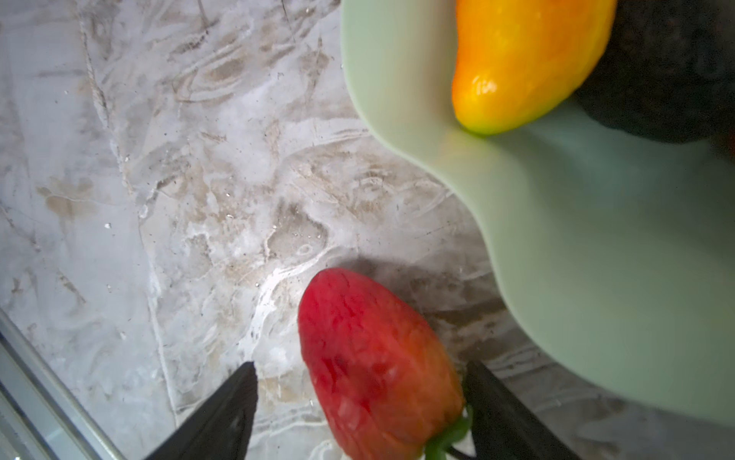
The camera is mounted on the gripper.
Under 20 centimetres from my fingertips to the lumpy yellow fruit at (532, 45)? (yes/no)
yes

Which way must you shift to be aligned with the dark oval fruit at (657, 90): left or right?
right

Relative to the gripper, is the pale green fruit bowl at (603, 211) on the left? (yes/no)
no

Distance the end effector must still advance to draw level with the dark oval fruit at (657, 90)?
1.5 centimetres

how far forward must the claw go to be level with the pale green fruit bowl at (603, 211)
2.0 centimetres

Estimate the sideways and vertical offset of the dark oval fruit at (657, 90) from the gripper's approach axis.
8.1 centimetres right / 8.7 centimetres up

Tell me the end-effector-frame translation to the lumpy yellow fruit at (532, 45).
4.1 centimetres right / 9.6 centimetres up / 0.9 centimetres forward

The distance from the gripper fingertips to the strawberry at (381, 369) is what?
1.9 centimetres

